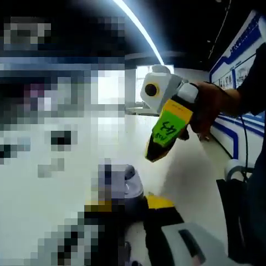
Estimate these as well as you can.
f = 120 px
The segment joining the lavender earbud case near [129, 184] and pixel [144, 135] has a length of 27.5 centimeters.
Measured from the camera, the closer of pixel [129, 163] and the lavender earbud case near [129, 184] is the lavender earbud case near [129, 184].
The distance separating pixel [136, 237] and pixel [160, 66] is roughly 24.6 centimeters.
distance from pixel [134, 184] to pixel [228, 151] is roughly 266.1 centimeters
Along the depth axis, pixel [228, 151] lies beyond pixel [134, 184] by 172.4 centimeters.
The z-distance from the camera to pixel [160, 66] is 18.8 centimeters.
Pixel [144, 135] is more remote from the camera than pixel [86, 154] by 14.9 centimeters.
